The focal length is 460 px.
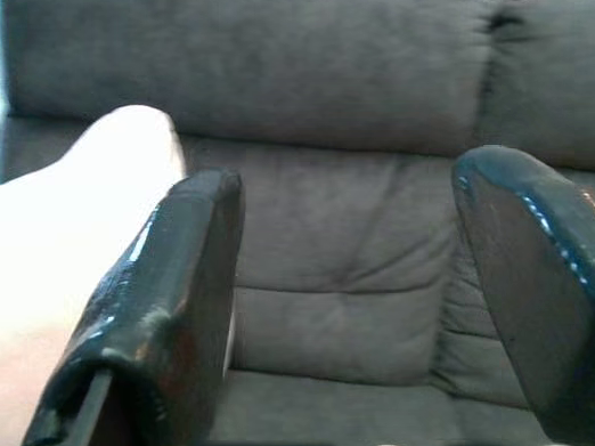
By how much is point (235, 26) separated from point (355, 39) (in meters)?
0.142

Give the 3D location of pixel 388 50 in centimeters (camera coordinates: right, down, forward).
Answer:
(10.5, -20.0, 52.9)

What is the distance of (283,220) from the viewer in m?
0.593

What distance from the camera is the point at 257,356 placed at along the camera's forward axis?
61.9cm

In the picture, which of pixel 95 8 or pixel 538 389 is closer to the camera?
pixel 538 389

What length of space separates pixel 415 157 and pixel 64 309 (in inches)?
17.20

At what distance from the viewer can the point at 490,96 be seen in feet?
1.814

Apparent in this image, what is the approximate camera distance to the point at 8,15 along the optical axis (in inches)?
22.61

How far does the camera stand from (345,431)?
1.814ft

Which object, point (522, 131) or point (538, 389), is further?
point (522, 131)

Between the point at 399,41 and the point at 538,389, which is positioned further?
the point at 399,41

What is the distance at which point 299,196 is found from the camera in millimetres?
592

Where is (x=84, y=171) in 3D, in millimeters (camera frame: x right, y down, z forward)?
(-194, -47, 414)

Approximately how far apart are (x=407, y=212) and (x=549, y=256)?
1.775ft

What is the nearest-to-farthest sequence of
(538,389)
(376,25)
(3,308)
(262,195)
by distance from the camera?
(538,389)
(3,308)
(376,25)
(262,195)

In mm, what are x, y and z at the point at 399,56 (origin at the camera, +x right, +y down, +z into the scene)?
(118, -194, 530)

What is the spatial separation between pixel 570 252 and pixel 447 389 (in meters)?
0.636

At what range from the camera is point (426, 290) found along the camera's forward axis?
2.020 feet

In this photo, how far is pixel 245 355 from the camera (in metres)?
0.620

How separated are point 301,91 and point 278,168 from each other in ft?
0.337

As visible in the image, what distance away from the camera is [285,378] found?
0.622 metres

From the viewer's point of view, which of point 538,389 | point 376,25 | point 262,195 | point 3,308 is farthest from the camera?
point 262,195

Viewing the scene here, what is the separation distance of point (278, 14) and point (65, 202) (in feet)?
1.064
